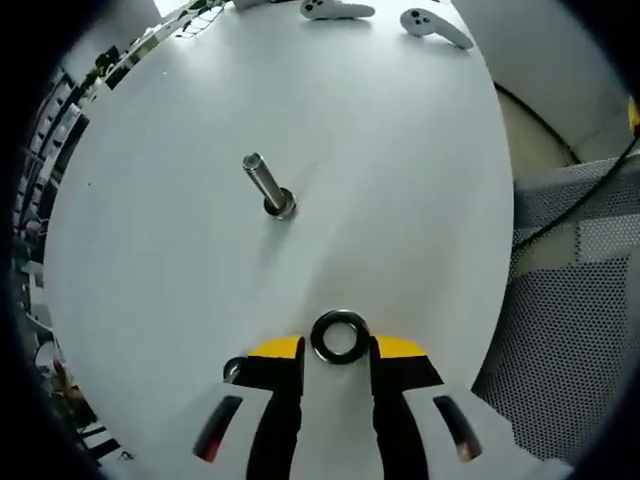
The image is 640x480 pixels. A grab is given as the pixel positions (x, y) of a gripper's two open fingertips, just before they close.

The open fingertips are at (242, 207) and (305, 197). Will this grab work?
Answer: Yes

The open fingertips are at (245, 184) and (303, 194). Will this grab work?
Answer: Yes

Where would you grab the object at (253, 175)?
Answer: [[269, 160], [275, 224]]

